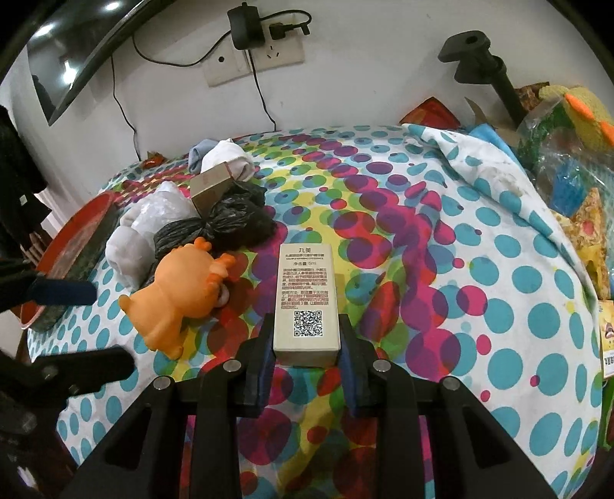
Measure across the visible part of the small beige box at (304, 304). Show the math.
Actual size ≈ 2.9 cm
Edge pixels: (275, 304), (337, 306)
Size in pixels = √((337 - 275)² + (306 - 304)²) = 62 px
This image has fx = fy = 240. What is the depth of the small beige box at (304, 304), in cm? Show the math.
Distance = focal length × actual size / size in pixels = 240 × 2.9 / 62 = 11.2 cm
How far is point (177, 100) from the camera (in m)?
0.33
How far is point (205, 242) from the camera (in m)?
0.16
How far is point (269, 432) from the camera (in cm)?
9.7
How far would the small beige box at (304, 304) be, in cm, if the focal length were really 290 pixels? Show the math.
Distance = focal length × actual size / size in pixels = 290 × 2.9 / 62 = 13.6 cm
